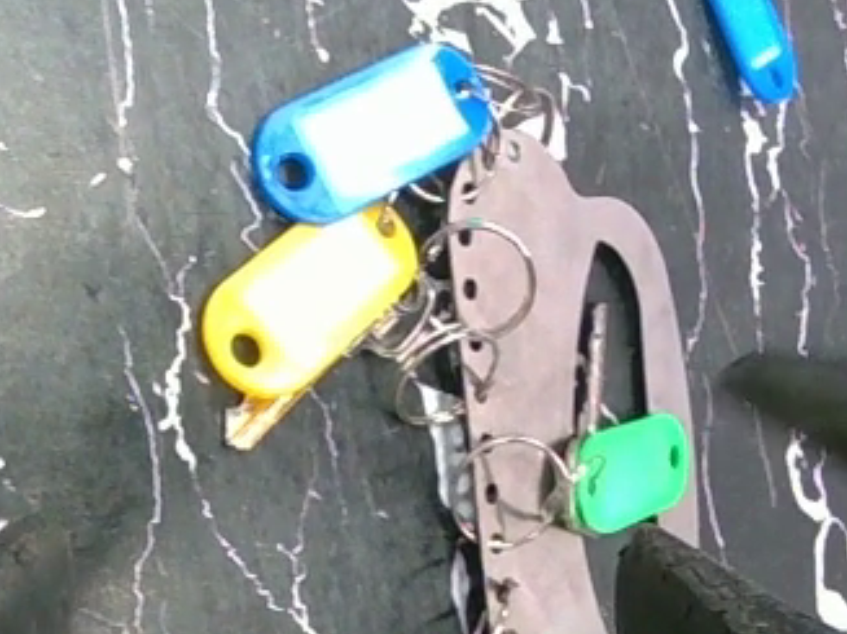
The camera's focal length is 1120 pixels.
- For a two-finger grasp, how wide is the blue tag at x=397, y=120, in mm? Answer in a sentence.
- The physical width of the blue tag at x=397, y=120 comes out to 21 millimeters.
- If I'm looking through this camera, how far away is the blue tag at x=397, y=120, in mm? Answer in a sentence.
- The camera sees the blue tag at x=397, y=120 at a depth of 199 millimeters.
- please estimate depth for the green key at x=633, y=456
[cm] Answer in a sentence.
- The green key at x=633, y=456 sits 24.5 centimeters from the camera.
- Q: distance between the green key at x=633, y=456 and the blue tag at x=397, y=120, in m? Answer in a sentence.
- Measured point to point, the green key at x=633, y=456 and the blue tag at x=397, y=120 are 0.094 meters apart.
